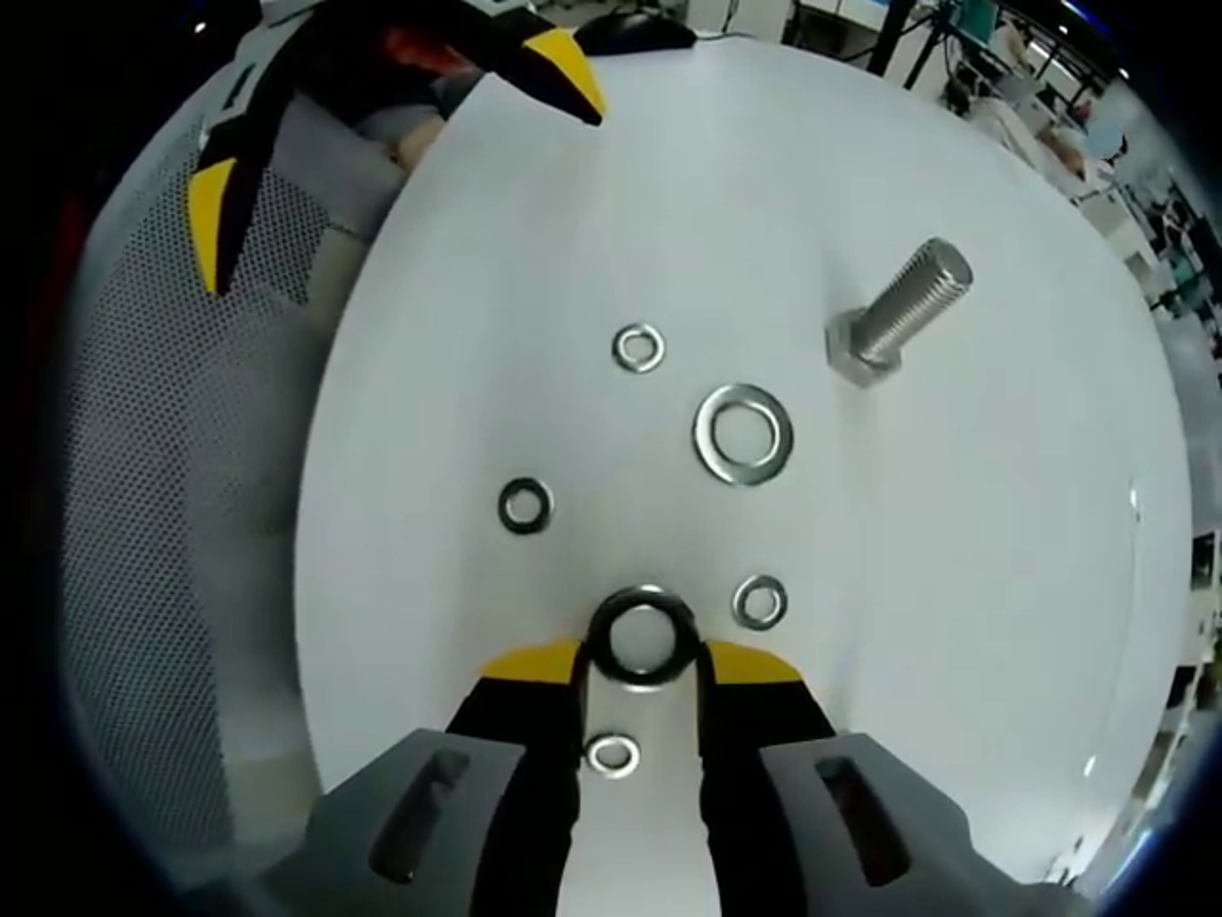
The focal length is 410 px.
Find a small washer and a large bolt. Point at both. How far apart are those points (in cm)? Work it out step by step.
Small washer: at (638, 363), depth ≈ 14.2 cm
Large bolt: at (867, 339), depth ≈ 12.3 cm
Offset in the image plane ≈ 8.4 cm
Depth offset = 14.2 - 12.3 = 1.9 cm
Total distance = sqrt(offset in the image plane^2 + depth offset^2) = sqrt(8.4^2 + 1.9^2) = 8.6 cm
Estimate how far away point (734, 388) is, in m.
0.140
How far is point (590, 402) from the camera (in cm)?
14.0
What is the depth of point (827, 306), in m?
0.147
